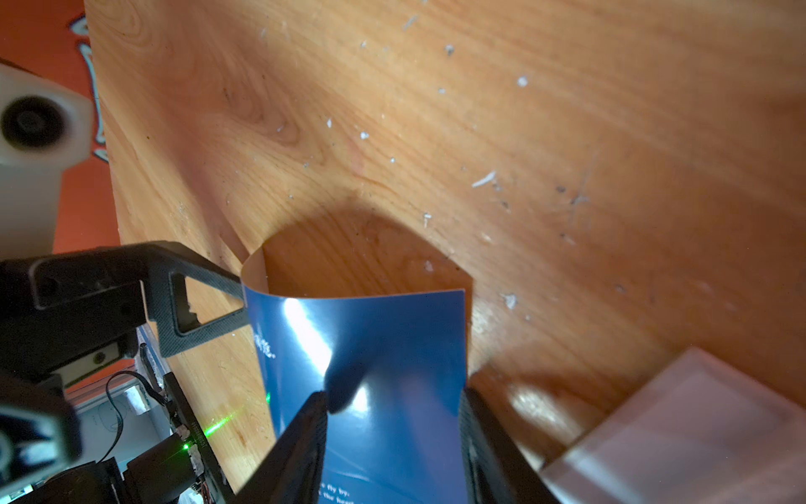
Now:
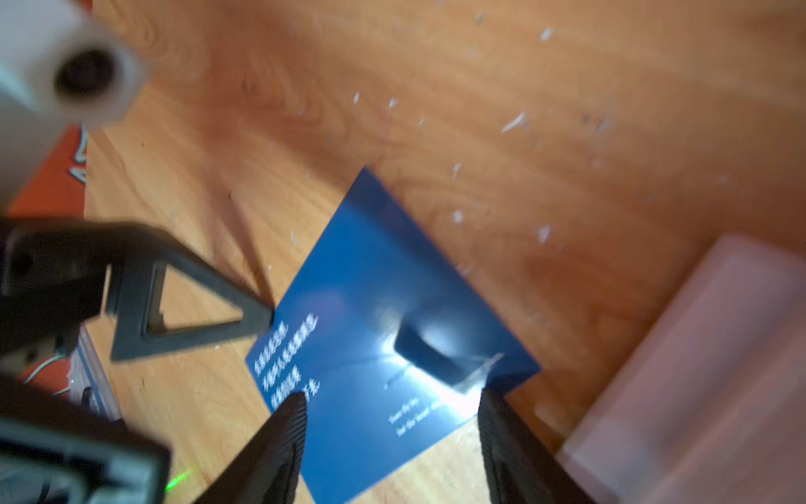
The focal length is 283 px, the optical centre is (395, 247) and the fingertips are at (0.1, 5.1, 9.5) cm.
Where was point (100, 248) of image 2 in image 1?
[120, 266]
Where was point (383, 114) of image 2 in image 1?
[355, 145]
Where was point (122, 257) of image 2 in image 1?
[145, 272]
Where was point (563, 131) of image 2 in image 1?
[535, 198]
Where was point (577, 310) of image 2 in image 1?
[540, 380]
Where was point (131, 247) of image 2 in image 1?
[149, 262]
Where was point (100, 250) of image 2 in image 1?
[121, 268]
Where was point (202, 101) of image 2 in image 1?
[190, 102]
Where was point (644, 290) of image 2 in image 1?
[606, 378]
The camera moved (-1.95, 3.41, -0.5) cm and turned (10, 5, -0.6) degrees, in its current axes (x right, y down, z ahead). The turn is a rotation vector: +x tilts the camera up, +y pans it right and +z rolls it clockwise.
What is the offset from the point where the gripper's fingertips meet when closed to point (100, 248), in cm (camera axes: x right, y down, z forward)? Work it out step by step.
In image 1: (120, 266)
Lens distortion: small
Without the rotation = (120, 266) rotated by (-10, -5, 0.6) degrees = (58, 318)
Parallax in y = 318 − 248 = 70 px
Pixels from centre = 318 − 247 = 71 px
Depth = (focal length × move down − pixels from centre × move ahead) / parallax = (283 × 3.41 − 71 × (-0.5)) / 70 = (965.03 − (-35.5)) / 70 = 1000.53 / 70 = 14.3 cm
Right of the camera = (x − centre x) × depth / focal length = (100 − 395) × 14.3 / 283 = -14.9 cm
Down from the camera = (y − centre y) × depth / focal length = (248 − 247) × 14.3 / 283 = 0.1 cm
From the fingertips = (right, down, depth) − fingertips = (-14.9, 0.1, 14.3) − (0.1, 5.1, 9.5) = (-15.0, -5.0, 4.8) cm
Would the fingertips close on that exact spot? no
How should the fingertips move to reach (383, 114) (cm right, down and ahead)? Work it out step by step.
In image 1: (355, 145)
Lens distortion: small
Without the rotation = (355, 145) rotated by (-10, -5, 0.6) degrees = (333, 196)
Parallax in y = 196 − 114 = 82 px
Pixels from centre = 196 − 247 = -51 px
Depth = (focal length × move down − pixels from centre × move ahead) / parallax = (283 × 3.41 − (-51) × (-0.5)) / 82 = (965.03 − 25.5) / 82 = 939.53 / 82 = 11.5 cm
Right of the camera ≈ -0.5 cm
Down from the camera ≈ -5.1 cm
From the fingertips = (right, down, depth) − fingertips = (-0.5, -5.1, 11.5) − (0.1, 5.1, 9.5) = (-0.6, -10.2, 2.0) cm
Would the fingertips close on that exact spot? no
